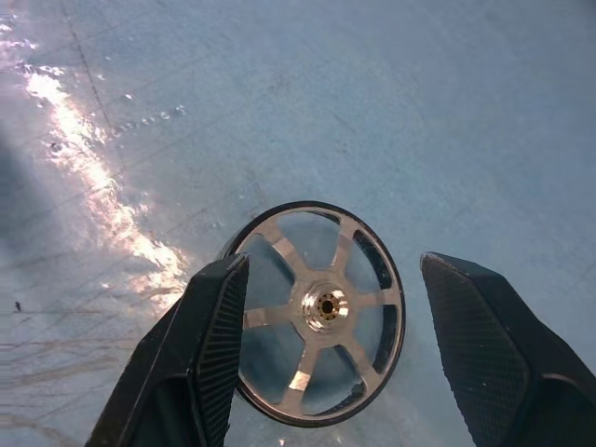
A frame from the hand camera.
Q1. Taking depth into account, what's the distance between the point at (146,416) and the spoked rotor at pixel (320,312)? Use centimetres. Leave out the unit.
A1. 9.1

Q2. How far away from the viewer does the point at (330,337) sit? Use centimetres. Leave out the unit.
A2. 14.0

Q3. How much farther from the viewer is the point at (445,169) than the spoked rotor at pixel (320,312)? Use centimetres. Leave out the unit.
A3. 7.1

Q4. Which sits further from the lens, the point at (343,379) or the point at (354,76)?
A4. point at (354,76)

